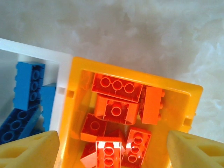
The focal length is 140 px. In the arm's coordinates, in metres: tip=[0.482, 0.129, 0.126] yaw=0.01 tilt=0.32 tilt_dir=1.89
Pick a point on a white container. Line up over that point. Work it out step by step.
White container: pixel (35, 50)
Going straight down, the gripper lands at: (119, 102)
Error right in the image ≈ -0.074 m
Error up in the image ≈ 0.063 m
Image right, in the arm's axes = (cos(yaw), sin(yaw)) = (cos(0.01), sin(0.01)) = (1.000, 0.010)
Image up, in the arm's axes = (-sin(yaw), cos(yaw)) = (-0.010, 1.000)
Move = error right × image right + error up × image up = -0.074 × (1.000, 0.010) + 0.063 × (-0.010, 1.000) = (-0.075, 0.062) m
Goal = tip + move = (0.482, 0.129) + (-0.075, 0.062) = (0.407, 0.191) m
Length of the move = √((-0.075)² + 0.062²) = 0.097 m
Lined up before the move (within 0.02 m)? 0.097 ≥ 0.02, so no
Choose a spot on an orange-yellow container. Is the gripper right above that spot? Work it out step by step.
Orange-yellow container: pixel (157, 79)
Going straight down, the gripper lands at: (119, 102)
Error right in the image ≈ 0.036 m
Error up in the image ≈ 0.037 m
Image right, in the arm's axes = (cos(yaw), sin(yaw)) = (cos(0.01), sin(0.01)) = (1.000, 0.010)
Image up, in the arm's axes = (-sin(yaw), cos(yaw)) = (-0.010, 1.000)
Move = error right × image right + error up × image up = 0.036 × (1.000, 0.010) + 0.037 × (-0.010, 1.000) = (0.036, 0.037) m
Goal = tip + move = (0.482, 0.129) + (0.036, 0.037) = (0.518, 0.166) m
Length of the move = √(0.036² + 0.037²) = 0.052 m
Lined up (within 0.02 m)? 0.052 ≥ 0.02, so no
